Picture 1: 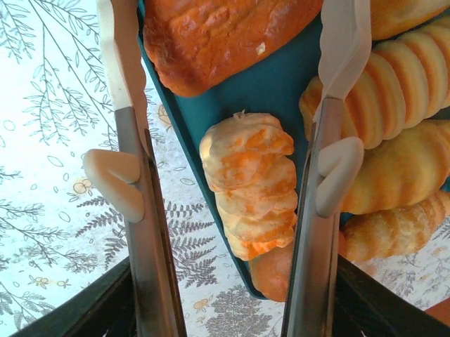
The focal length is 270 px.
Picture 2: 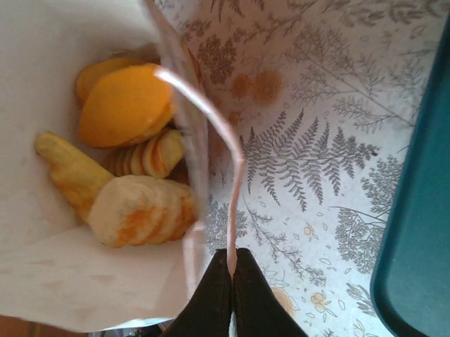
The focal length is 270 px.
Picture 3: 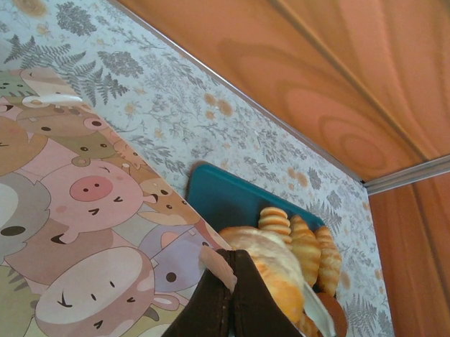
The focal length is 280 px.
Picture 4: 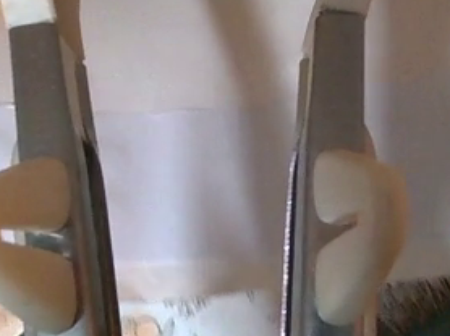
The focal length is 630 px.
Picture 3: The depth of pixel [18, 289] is 6.1 in.
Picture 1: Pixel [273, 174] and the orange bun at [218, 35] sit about 3.4 in from each other.
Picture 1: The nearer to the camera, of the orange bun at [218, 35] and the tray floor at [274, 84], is the orange bun.
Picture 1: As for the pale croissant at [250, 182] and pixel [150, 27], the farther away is the pale croissant at [250, 182].
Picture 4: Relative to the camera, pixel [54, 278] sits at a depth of 2.8 in.
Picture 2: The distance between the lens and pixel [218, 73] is 14.2 in.
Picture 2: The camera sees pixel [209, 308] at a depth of 2.4 in.
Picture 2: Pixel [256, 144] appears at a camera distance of 12.4 in.
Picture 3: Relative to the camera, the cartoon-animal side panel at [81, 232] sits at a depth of 7.1 in.
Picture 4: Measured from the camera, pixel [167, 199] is 7.4 in away.
